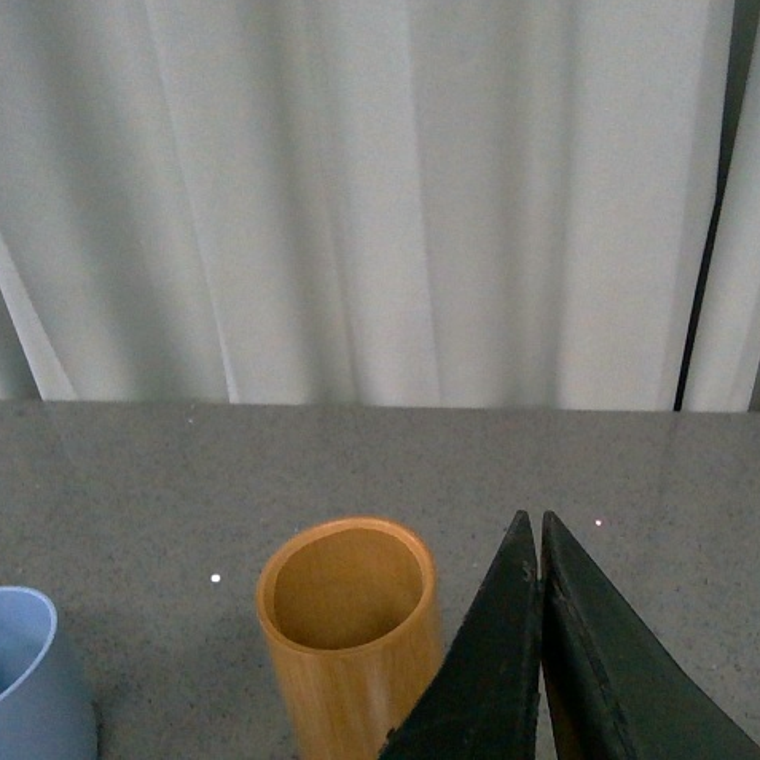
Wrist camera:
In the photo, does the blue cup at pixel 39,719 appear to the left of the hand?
Yes.
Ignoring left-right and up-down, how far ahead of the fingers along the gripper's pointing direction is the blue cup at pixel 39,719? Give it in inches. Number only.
3.5
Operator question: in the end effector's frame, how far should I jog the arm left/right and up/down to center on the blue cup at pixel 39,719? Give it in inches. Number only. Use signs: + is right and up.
(-7.7, -7.7)
